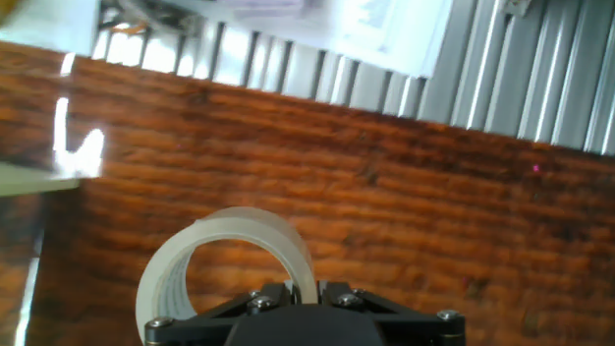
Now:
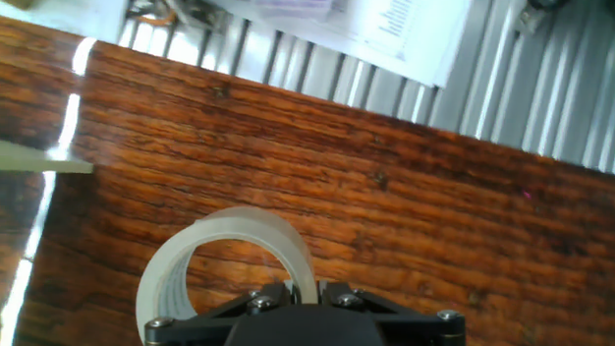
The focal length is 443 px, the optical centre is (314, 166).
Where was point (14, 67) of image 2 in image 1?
out of view
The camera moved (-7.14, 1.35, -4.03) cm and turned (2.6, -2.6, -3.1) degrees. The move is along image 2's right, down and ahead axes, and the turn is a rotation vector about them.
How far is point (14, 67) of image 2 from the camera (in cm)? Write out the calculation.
Same point in image 1: out of view, so can't triangulate
Depth: about 56.7 cm
